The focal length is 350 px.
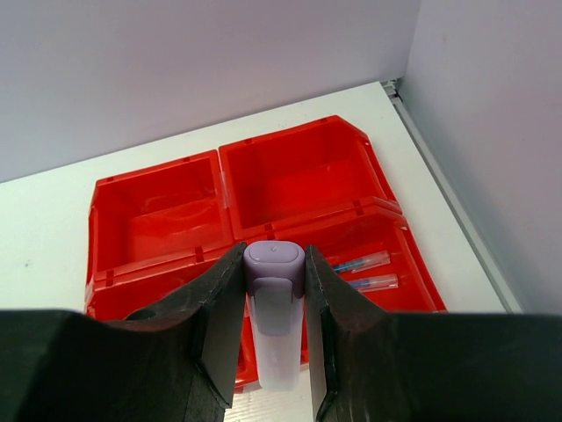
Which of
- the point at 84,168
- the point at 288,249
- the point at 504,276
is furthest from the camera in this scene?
the point at 84,168

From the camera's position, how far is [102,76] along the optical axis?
1.315 ft

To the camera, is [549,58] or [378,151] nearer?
[549,58]

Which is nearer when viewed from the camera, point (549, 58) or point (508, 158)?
point (549, 58)

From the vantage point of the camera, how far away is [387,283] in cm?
36.4

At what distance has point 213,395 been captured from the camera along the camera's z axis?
8.1 centimetres

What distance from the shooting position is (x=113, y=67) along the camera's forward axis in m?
0.40

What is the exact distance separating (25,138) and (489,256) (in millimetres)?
593

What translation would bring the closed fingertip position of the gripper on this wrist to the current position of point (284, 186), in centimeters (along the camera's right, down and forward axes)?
(0.1, -4.7, 28.9)

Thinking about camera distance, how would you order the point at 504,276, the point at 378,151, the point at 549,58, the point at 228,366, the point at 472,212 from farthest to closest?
the point at 378,151, the point at 472,212, the point at 504,276, the point at 549,58, the point at 228,366

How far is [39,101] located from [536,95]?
0.52 m

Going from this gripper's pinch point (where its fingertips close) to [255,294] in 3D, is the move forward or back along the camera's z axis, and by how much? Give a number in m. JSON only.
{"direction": "back", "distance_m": 0.021}

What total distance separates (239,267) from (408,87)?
48.5 centimetres

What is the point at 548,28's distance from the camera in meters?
0.26

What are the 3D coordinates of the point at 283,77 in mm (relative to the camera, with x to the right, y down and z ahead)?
(-8, -179, 470)

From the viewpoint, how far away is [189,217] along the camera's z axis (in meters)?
0.43

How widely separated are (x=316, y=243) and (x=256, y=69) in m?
0.25

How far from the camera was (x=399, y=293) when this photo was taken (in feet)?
1.17

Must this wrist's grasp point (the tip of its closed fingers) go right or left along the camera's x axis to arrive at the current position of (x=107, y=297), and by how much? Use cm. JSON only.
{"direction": "left", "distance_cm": 17.3}

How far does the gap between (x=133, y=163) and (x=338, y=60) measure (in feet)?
1.05

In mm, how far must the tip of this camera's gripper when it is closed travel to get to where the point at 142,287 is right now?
241

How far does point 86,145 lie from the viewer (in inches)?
18.90

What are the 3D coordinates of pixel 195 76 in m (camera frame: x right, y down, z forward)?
(-0.118, -0.166, 0.434)

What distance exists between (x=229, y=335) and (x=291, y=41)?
409 millimetres

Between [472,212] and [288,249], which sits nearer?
[288,249]

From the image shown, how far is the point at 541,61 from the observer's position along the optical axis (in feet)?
0.91

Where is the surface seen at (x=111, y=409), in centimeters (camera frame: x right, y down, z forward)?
(-2.2, 2.5, 4.2)
